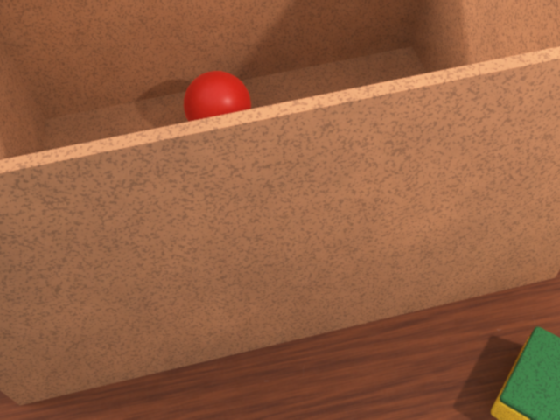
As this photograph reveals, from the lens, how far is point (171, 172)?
0.835ft

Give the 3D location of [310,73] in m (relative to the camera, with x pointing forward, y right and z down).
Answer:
(0.588, 0.031, -0.140)

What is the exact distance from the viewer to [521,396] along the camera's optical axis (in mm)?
346

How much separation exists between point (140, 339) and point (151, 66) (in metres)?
0.294

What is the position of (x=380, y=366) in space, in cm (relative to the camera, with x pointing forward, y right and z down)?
(39.8, 7.0, 10.9)

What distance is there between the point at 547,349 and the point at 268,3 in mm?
373

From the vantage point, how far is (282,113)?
0.795ft

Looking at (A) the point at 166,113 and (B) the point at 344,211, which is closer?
(B) the point at 344,211

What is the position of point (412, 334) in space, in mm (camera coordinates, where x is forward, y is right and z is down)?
(410, 96, 90)

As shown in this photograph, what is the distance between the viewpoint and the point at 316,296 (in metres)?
0.371

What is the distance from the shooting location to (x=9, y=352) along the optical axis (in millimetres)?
344

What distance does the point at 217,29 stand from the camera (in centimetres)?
53.8

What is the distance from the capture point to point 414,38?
0.590 meters

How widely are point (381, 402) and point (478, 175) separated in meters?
0.172

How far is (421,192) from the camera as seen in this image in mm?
306

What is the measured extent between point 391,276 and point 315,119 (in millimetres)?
161

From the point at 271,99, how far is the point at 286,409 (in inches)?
12.07

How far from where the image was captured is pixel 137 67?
55.3 centimetres

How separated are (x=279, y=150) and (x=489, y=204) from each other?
143mm
